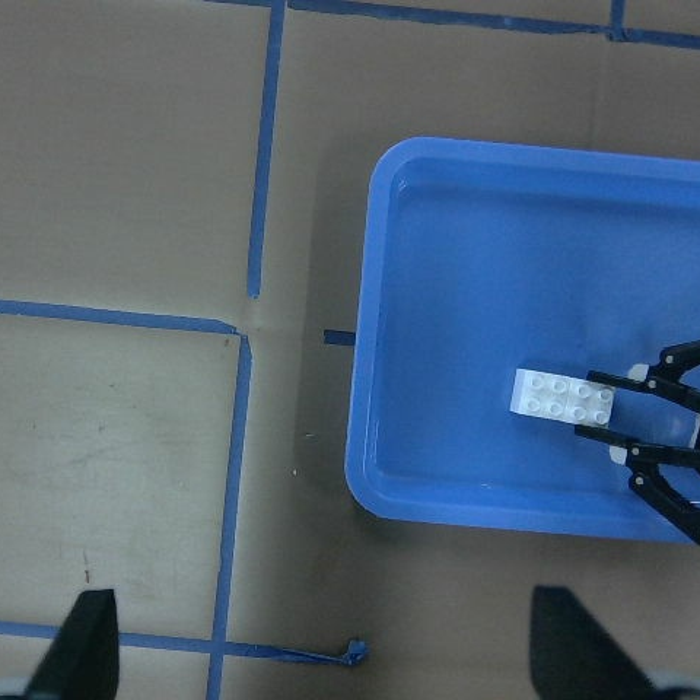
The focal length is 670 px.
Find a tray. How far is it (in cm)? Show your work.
Location: (554, 261)
Endpoints: (529, 529), (563, 150)
Span in pixels = √((563 - 529)² + (529 - 150)²) = 381 px
Actual span ≈ 26.4 cm
Distance from the camera = focal length · actual span / span in pixels = 670 · 26.4 / 381 = 46.4 cm
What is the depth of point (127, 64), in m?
0.496
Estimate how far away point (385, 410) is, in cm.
50.0
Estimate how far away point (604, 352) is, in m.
0.498
